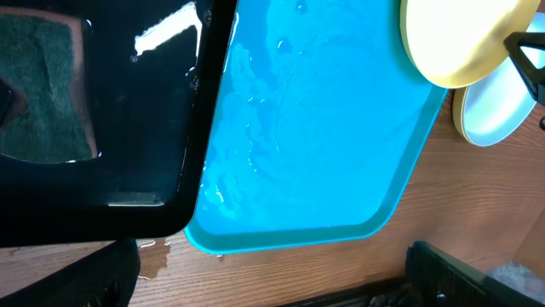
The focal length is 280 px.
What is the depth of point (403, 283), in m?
0.522
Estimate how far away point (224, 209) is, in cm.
28.5
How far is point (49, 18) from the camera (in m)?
0.157
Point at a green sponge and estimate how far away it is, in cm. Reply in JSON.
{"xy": [43, 139], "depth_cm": 17.3}
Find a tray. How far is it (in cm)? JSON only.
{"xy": [329, 103], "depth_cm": 28.9}
